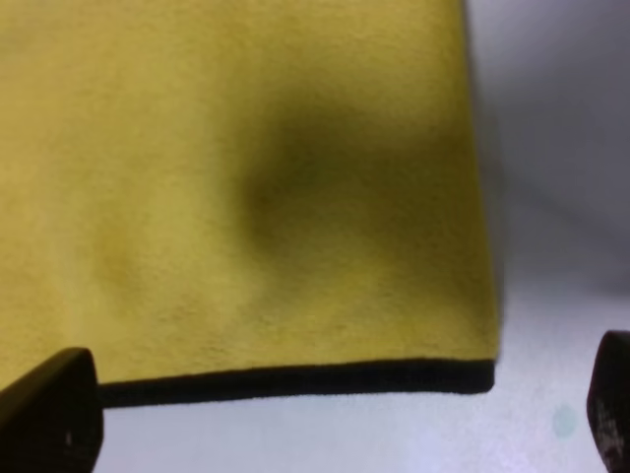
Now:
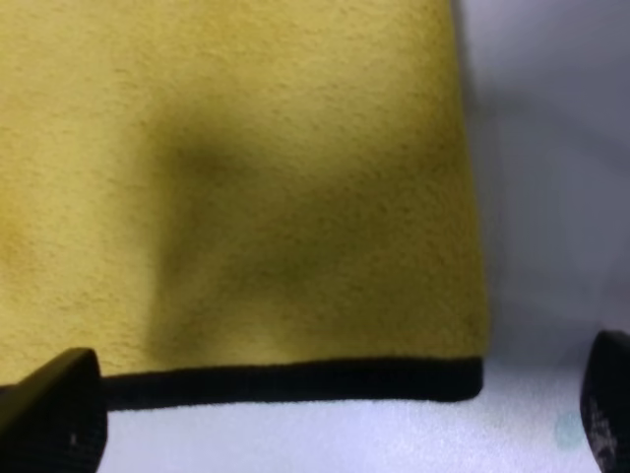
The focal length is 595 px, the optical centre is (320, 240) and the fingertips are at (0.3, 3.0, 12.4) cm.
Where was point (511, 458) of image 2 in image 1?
[518, 444]
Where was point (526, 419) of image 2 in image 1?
[530, 412]
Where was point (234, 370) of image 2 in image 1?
[299, 368]
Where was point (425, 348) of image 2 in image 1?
[449, 352]
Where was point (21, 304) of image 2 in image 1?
[128, 317]
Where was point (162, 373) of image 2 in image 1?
[241, 372]
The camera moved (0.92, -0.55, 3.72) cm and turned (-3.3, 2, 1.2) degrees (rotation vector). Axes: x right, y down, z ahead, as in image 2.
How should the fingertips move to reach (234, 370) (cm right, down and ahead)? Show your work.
Match in image 1: (299, 368)
Lens distortion: small
Corrected for the turn = (299, 368) rotated by (3.3, -2, -1.2) degrees = (281, 333)
Parallax in x = 281 - 234 = 47 px
Pixels from centre = 281 - 320 = -39 px
Depth = (focal length · move right - pixels from centre · move ahead) / parallax = (595 · 0.92 - (-39) · 3.72) / 47 = (547.4 - (-145.08)) / 47 = 692.48 / 47 = 14.7 cm
Right of the camera = (x - centre x) · depth / focal length = (234 - 320) · 14.7 / 595 = -2.1 cm
Down from the camera = (y - centre y) · depth / focal length = (370 - 240) · 14.7 / 595 = 3.2 cm
Offset = (right, down, depth) - fingertips = (-2.1, 3.2, 14.7) - (0.3, 3.0, 12.4) = (-2.4, 0.2, 2.3) cm
Would the fingertips close on that exact spot? no
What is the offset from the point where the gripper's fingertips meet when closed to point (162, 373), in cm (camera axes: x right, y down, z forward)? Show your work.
Match in image 1: (241, 372)
Lens distortion: small
Corrected for the turn = (241, 372) rotated by (3.3, -2, -1.2) degrees = (223, 339)
Parallax in x = 223 - 162 = 61 px
Pixels from centre = 223 - 320 = -97 px
Depth = (focal length · move right - pixels from centre · move ahead) / parallax = (595 · 0.92 - (-97) · 3.72) / 61 = (547.4 - (-360.84)) / 61 = 908.24 / 61 = 14.9 cm
Right of the camera = (x - centre x) · depth / focal length = (162 - 320) · 14.9 / 595 = -4.0 cm
Down from the camera = (y - centre y) · depth / focal length = (373 - 240) · 14.9 / 595 = 3.3 cm
Offset = (right, down, depth) - fingertips = (-4.0, 3.3, 14.9) - (0.3, 3.0, 12.4) = (-4.3, 0.3, 2.5) cm
Would the fingertips close on that exact spot? no
